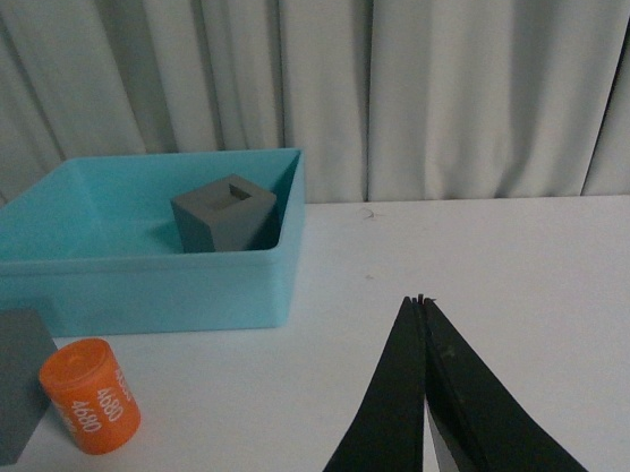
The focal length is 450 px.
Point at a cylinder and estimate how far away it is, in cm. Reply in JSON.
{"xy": [92, 395], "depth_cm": 32.3}
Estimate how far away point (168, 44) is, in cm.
54.0
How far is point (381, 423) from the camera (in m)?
0.064
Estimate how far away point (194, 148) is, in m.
0.627
